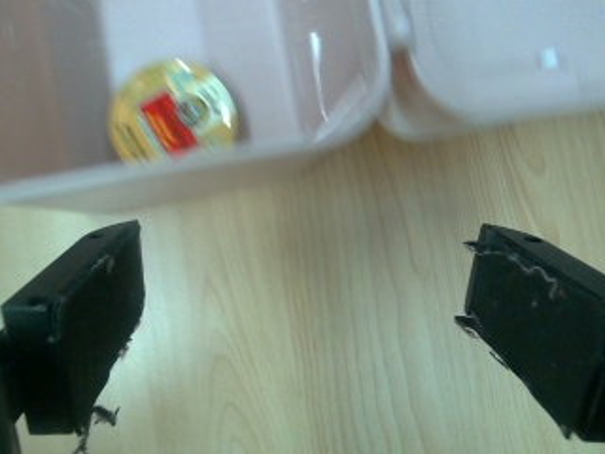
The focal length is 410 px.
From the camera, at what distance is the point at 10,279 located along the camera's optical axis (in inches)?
8.97

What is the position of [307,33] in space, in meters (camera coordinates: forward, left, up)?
(0.255, -0.002, 0.120)

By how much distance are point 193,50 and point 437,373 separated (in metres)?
0.253

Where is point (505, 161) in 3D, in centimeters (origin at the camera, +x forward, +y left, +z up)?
(27.7, -13.0, 4.2)

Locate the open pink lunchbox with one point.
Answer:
[148, 186]

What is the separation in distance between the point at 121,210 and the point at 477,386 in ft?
0.811

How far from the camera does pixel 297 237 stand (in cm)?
25.5

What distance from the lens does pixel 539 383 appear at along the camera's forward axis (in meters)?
0.080

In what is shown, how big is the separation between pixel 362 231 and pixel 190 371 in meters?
0.136

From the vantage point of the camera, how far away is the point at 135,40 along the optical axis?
24.2 centimetres

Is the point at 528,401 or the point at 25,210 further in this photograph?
the point at 528,401

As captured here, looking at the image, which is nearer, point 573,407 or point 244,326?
point 573,407

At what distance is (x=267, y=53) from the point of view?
0.253 m

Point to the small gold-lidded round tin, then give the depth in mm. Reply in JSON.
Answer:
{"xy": [172, 110], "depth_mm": 235}

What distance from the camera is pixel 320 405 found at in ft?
0.837

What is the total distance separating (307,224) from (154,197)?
93 millimetres

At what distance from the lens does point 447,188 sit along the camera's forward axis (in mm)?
271

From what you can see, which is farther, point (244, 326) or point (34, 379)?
point (244, 326)

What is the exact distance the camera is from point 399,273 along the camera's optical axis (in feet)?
0.869
